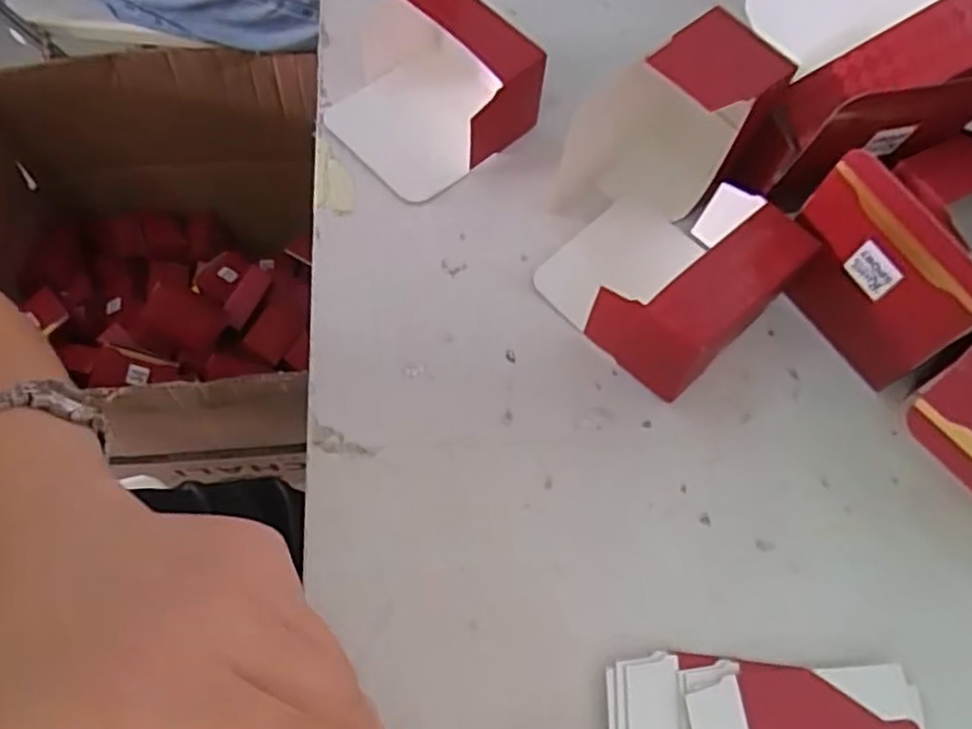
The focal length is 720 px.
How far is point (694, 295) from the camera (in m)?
0.354
